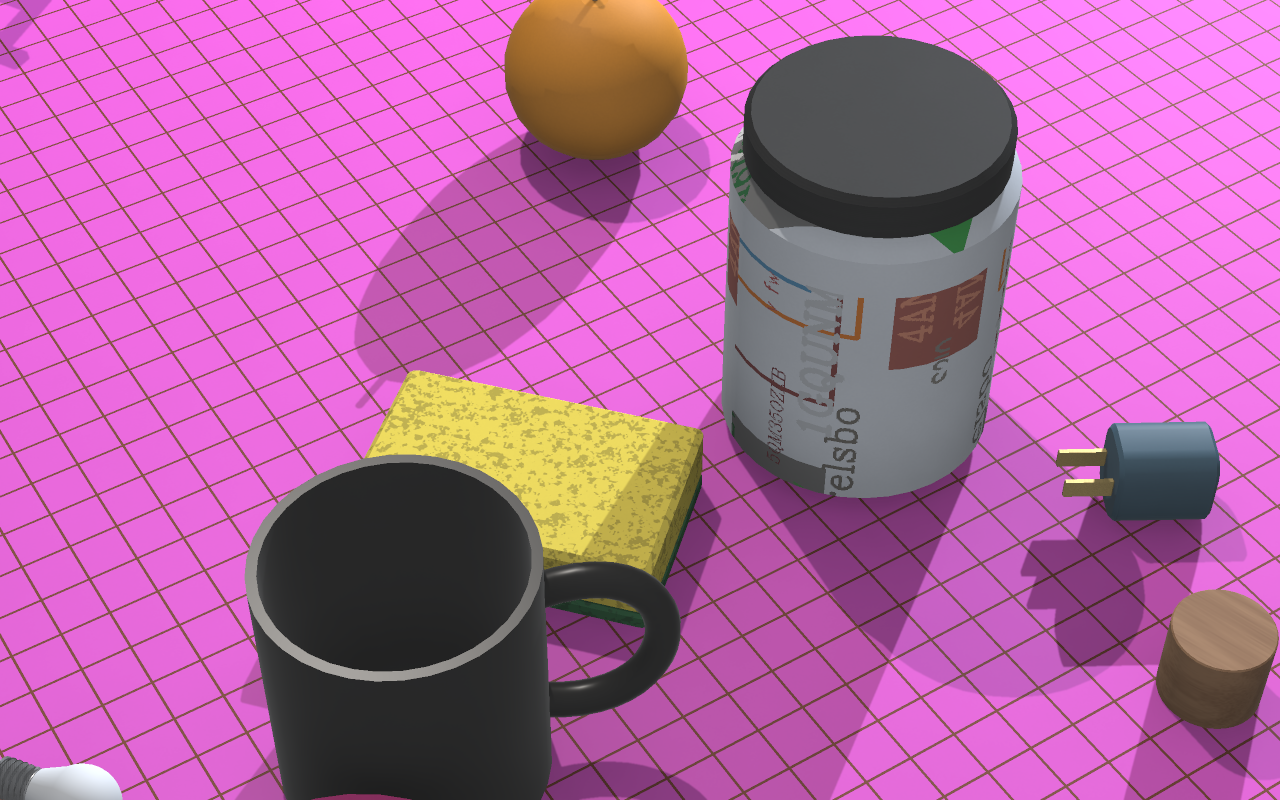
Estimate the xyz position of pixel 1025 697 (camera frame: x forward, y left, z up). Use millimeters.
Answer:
(666, -112, -86)

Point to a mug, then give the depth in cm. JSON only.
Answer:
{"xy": [420, 602], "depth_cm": 65.6}

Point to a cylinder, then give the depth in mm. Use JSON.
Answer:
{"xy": [1216, 658], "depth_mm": 642}

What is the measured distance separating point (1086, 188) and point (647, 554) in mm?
254

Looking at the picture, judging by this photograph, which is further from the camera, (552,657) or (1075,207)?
(1075,207)

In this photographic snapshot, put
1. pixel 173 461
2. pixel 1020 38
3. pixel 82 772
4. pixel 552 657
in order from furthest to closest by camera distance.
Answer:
pixel 1020 38 → pixel 173 461 → pixel 552 657 → pixel 82 772

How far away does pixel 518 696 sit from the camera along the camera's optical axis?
59.5cm

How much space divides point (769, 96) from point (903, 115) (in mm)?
39

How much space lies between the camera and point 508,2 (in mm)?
906

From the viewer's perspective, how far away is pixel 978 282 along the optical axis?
2.175ft

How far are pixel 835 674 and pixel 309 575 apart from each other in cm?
15.8

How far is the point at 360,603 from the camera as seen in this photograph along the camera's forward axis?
65.1 cm

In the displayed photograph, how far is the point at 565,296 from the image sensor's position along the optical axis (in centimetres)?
78.6

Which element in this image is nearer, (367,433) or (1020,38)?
(367,433)

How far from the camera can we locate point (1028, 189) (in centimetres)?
82.6

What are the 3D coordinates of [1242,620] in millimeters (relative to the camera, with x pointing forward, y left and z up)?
(651, -171, -63)

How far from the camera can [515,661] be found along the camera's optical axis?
22.99 inches

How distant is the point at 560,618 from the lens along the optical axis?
2.252 ft

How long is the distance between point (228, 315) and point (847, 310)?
23.4 cm
